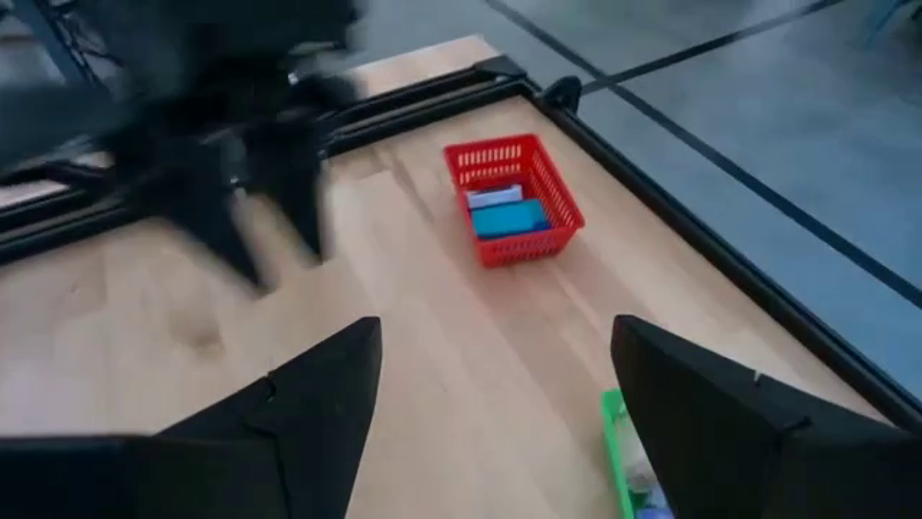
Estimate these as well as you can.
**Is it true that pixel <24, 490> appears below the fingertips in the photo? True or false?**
true

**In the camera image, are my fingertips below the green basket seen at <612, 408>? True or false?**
false

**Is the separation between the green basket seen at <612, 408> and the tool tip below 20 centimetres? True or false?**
false

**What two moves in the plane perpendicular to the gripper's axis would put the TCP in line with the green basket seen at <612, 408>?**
10.6 centimetres to the right, 17.7 centimetres down

